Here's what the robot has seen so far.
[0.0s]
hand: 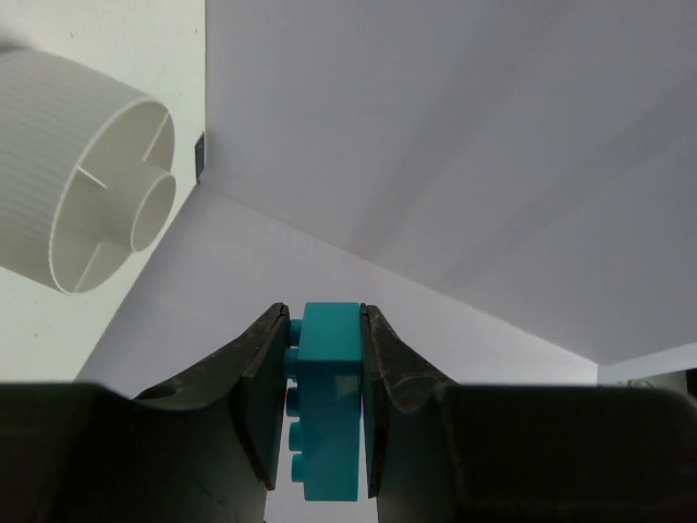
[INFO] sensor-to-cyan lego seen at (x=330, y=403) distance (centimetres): 13.1
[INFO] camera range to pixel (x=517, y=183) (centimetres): 60.6
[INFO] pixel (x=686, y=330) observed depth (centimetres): 78.3
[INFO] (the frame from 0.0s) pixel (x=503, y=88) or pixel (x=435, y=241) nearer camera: pixel (x=503, y=88)
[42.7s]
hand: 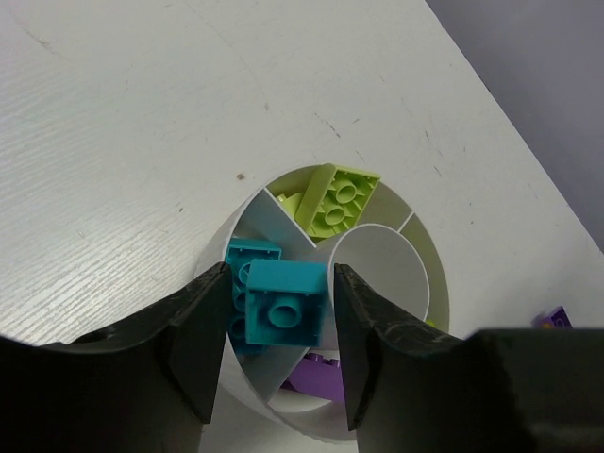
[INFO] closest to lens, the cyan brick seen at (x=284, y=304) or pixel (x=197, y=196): cyan brick seen at (x=284, y=304)
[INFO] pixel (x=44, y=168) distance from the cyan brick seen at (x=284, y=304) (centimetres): 18.8
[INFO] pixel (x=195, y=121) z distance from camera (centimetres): 29.0
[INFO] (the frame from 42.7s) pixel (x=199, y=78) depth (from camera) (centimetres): 30.2
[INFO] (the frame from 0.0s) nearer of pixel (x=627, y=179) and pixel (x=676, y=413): pixel (x=676, y=413)
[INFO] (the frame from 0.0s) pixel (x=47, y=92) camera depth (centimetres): 23.7
